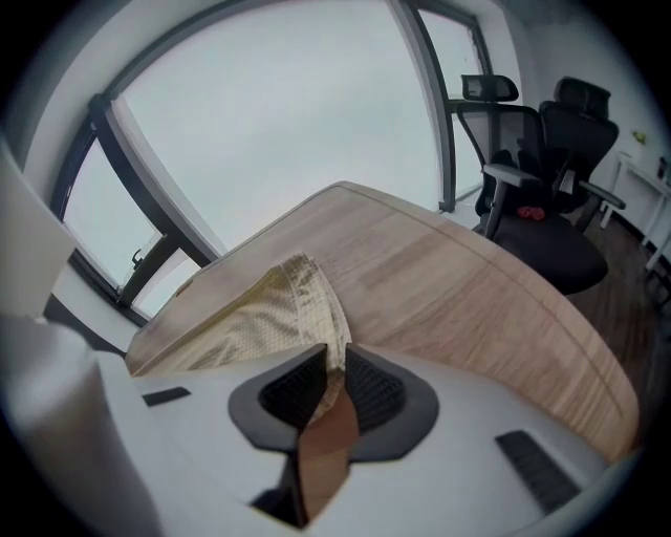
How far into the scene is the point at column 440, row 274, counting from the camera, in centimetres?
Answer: 14.7 centimetres
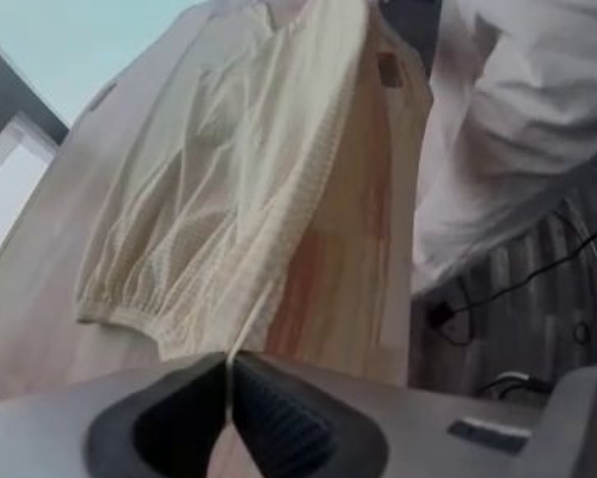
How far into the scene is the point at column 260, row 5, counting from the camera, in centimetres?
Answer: 57.0 centimetres
